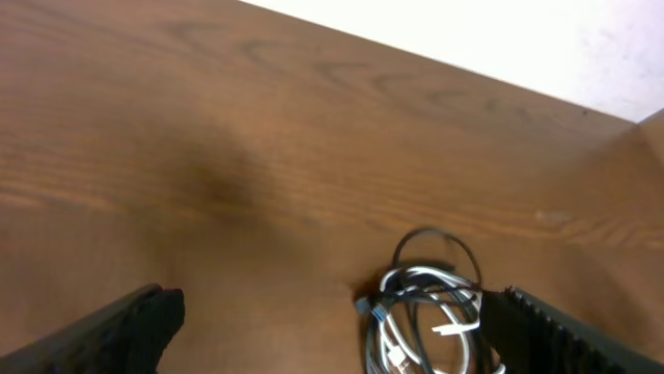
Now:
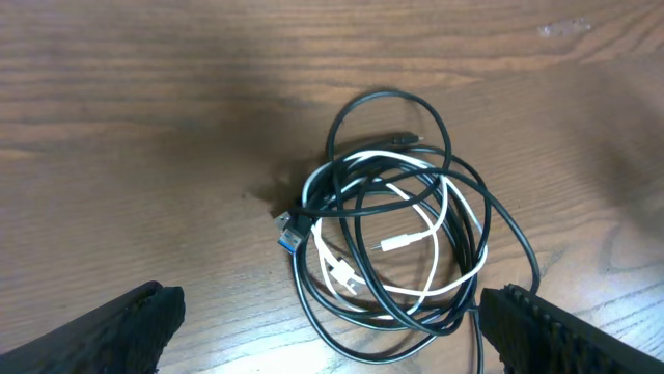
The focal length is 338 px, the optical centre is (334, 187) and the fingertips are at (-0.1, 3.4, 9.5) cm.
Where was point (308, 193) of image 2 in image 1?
[386, 286]
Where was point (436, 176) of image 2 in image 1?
[473, 292]
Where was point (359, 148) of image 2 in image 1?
[416, 264]
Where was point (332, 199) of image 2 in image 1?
[401, 293]
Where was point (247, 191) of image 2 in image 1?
[339, 279]
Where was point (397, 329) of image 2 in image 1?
out of view
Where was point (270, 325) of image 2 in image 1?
out of view
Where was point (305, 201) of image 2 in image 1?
[383, 290]
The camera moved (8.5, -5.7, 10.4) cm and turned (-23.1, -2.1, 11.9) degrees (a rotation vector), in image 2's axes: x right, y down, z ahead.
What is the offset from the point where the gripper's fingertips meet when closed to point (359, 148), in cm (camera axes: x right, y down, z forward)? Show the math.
Match in image 1: (416, 264)
Lens distortion: small
Corrected for the turn = (416, 264) rotated by (23.1, 2.1, -11.9) degrees = (429, 107)
Parallax in x = 429 - 359 = 70 px
Pixels from centre = 429 - 334 = 95 px
Depth = (focal length * move right - pixels from centre * move ahead) / parallax = (338 * 8.5 - 95 * 10.4) / 70 = (2873 - 988) / 70 = 1885 / 70 = 26.9 cm
Right of the camera = (x - centre x) * depth / focal length = (359 - 334) * 26.9 / 338 = 2.0 cm
Down from the camera = (y - centre y) * depth / focal length = (148 - 187) * 26.9 / 338 = -3.1 cm
From the fingertips = (right, down, depth) - fingertips = (2.0, -3.1, 26.9) - (-0.1, 3.4, 9.5) = (2.1, -6.5, 17.4) cm
Would closing now pinch that exact spot? no
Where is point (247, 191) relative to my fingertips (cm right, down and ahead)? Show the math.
Match in image 1: (339, 279)
Lens distortion: small
Corrected for the turn = (339, 279) rotated by (23.1, 2.1, -11.9) degrees = (356, 137)
Parallax in x = 356 - 247 = 109 px
Pixels from centre = 356 - 334 = 22 px
Depth = (focal length * move right - pixels from centre * move ahead) / parallax = (338 * 8.5 - 22 * 10.4) / 109 = (2873 - 228.8) / 109 = 2644.2 / 109 = 24.3 cm
Right of the camera = (x - centre x) * depth / focal length = (247 - 334) * 24.3 / 338 = -6.3 cm
Down from the camera = (y - centre y) * depth / focal length = (191 - 187) * 24.3 / 338 = 0.3 cm
From the fingertips = (right, down, depth) - fingertips = (-6.3, 0.3, 24.3) - (-0.1, 3.4, 9.5) = (-6.2, -3.1, 14.8) cm
Would closing now pinch that exact spot? no
